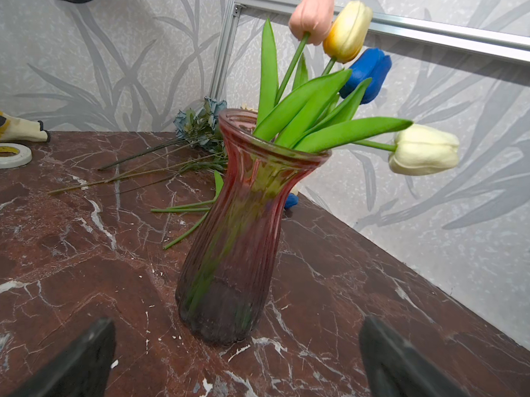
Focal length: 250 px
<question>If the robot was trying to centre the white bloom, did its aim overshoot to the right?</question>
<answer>no</answer>
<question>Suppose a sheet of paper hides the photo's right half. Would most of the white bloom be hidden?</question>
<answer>yes</answer>
